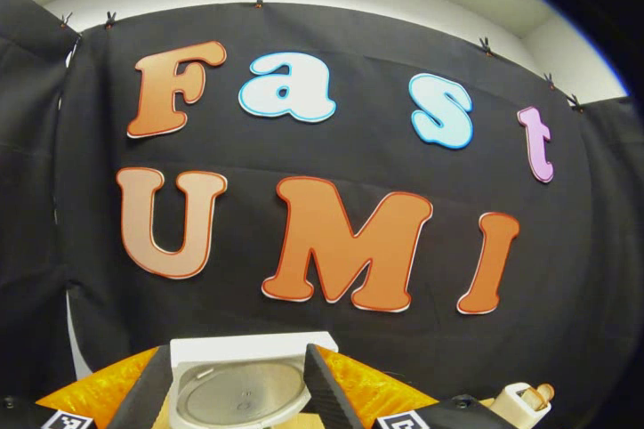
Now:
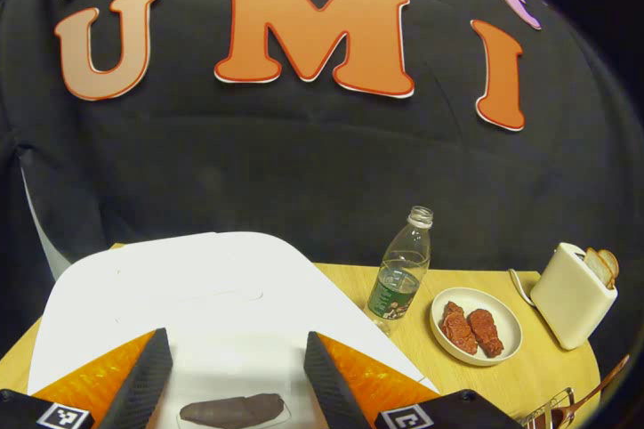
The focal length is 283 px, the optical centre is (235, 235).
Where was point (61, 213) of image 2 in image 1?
[97, 341]
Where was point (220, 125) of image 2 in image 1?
[258, 323]
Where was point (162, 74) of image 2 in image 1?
[216, 269]
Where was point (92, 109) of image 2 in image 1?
[147, 277]
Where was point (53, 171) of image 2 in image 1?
[96, 307]
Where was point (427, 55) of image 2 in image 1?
[429, 272]
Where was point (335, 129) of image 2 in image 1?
[344, 334]
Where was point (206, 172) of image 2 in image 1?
hidden
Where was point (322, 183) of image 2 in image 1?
hidden
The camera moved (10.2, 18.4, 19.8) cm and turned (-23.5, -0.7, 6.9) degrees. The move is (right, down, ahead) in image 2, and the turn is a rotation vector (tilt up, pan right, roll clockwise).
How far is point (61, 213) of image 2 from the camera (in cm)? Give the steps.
In image 1: (97, 341)
Lens distortion: too large to triangulate
Depth ≈ 76.9 cm
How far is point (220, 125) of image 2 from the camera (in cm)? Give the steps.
In image 1: (258, 323)
Lens distortion: too large to triangulate
Depth ≈ 48.7 cm
